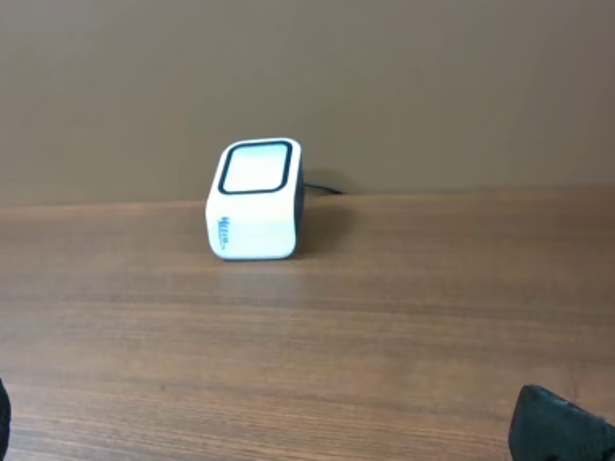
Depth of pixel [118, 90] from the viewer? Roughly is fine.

Maybe 62 cm.

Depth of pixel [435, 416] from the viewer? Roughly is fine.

Maybe 32 cm.

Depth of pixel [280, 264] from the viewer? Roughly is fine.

Maybe 51 cm.

